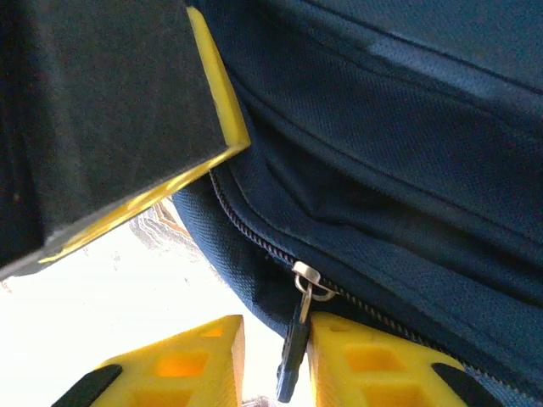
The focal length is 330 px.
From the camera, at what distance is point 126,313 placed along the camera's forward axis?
0.17m

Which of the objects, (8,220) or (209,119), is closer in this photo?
(8,220)

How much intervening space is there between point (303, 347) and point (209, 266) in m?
0.09

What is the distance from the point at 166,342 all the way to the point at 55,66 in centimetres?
5.8

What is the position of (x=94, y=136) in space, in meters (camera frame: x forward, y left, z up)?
(0.048, 0.026, 0.010)

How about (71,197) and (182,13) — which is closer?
(71,197)

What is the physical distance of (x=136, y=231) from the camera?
0.17 m

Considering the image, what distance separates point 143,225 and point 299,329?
118mm

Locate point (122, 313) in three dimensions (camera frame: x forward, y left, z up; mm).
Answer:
(176, 80, -58)

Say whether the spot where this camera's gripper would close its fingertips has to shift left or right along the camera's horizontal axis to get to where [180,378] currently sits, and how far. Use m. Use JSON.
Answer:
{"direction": "left", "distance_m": 0.018}

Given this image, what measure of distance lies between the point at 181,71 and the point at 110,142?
0.02m

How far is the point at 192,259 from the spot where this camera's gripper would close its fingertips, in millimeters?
84

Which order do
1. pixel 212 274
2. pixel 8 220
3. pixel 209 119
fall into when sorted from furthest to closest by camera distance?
pixel 212 274
pixel 209 119
pixel 8 220

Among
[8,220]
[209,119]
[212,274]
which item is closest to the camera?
[8,220]

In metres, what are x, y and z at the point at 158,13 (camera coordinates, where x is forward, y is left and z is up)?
(0.063, 0.022, 0.037)

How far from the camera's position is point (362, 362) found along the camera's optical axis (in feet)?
0.24

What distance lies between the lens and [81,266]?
182 mm

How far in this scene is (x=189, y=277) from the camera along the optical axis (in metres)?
0.17

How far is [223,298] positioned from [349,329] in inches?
3.73

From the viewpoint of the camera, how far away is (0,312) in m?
0.20

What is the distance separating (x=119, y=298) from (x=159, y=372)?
0.409ft

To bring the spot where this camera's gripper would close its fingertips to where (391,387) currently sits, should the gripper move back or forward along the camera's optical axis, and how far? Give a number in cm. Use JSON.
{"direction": "back", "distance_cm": 3.5}

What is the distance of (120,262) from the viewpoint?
0.18 metres

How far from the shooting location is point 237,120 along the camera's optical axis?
2.95 inches

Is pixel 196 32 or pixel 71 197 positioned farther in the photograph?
pixel 196 32

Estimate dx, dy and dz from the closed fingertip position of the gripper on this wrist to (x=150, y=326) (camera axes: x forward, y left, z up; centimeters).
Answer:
(7.8, 6.5, -2.8)

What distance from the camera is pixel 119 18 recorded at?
0.06 meters
